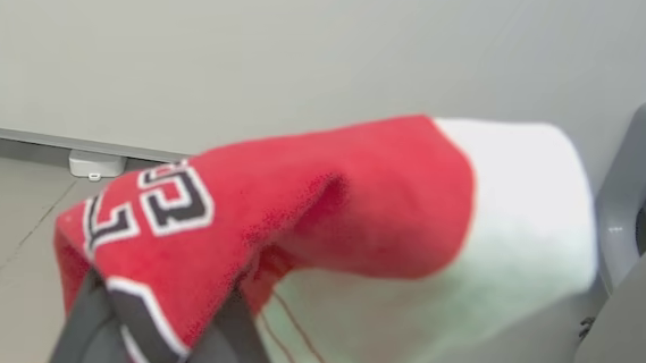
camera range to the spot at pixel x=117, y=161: 86.6 cm
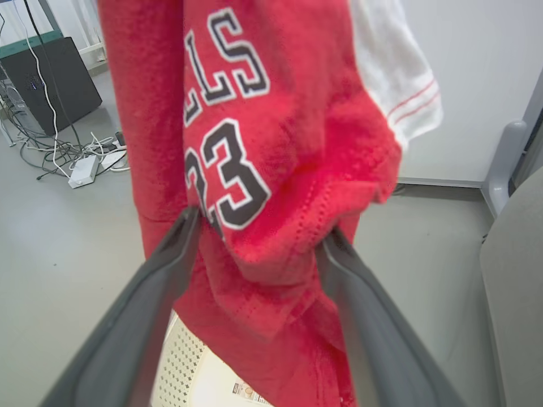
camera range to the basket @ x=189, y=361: 49.1 cm
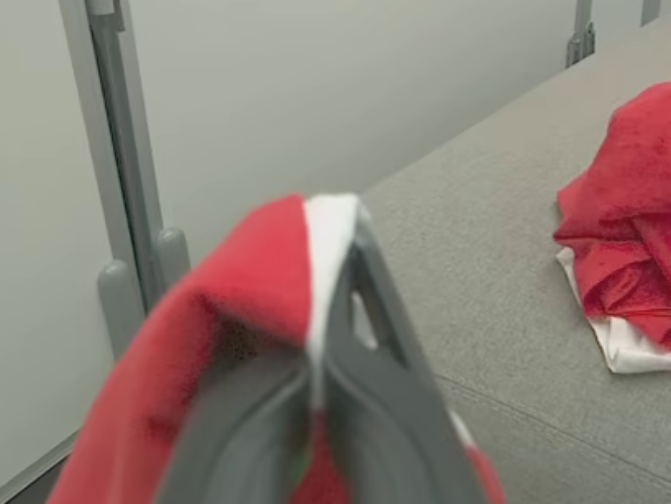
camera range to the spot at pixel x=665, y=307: 47.3 cm
